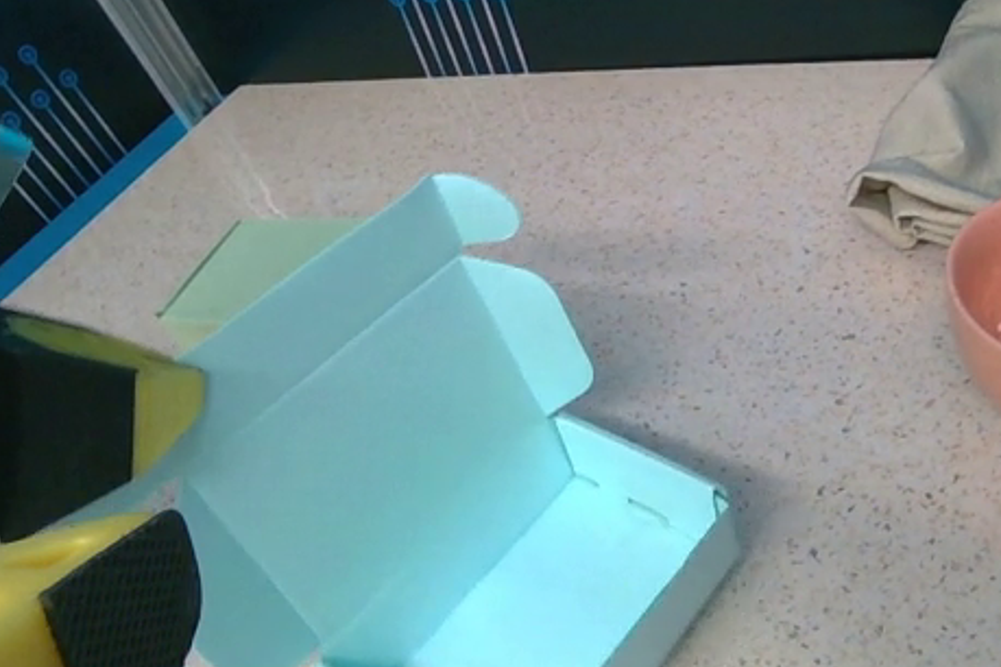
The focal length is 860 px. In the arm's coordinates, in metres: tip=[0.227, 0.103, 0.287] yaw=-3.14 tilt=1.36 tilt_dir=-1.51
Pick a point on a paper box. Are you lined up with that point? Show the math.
Paper box: at (493, 567)
Spot straight below the gripper: below the image
Offset right in the image ≈ -0.128 m
Offset up in the image ≈ 0.167 m
Image right, in the arm's axes = (cos(yaw), sin(yaw)) = (cos(-3.14), sin(-3.14)) = (-1.000, -0.002)
Image up, in the arm's axes = (-sin(yaw), cos(yaw)) = (0.002, -1.000)
Move = offset right × image right + offset up × image up = -0.128 × (-1.000, -0.002) + 0.167 × (0.002, -1.000) = (0.128, -0.167) m
Goal = tip + move = (0.227, 0.103) + (0.128, -0.167) = (0.355, -0.064) m
Length of the move = √(0.128² + (-0.167)²) = 0.210 m
Lined up (within 0.02 m)? 0.210 ≥ 0.02, so no
